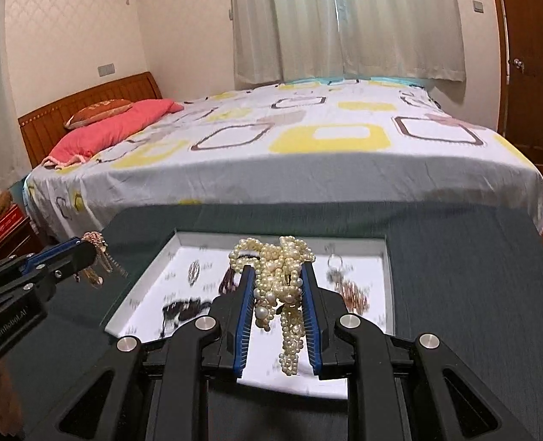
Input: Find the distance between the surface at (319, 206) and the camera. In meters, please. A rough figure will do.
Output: 0.48
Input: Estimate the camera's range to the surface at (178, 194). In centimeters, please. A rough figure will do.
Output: 61
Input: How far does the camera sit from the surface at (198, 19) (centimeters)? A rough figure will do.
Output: 155
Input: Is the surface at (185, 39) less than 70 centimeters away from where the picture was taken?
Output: No
